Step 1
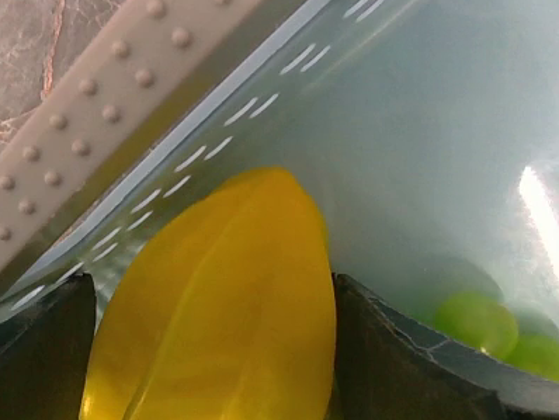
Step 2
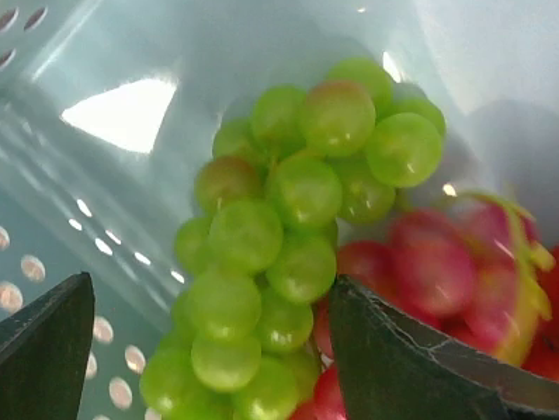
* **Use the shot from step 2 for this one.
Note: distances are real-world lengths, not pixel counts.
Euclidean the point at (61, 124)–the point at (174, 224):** 0.048 m.
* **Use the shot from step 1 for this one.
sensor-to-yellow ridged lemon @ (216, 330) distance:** 0.112 m.
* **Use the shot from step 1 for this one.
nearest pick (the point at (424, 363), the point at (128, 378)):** The point at (424, 363).
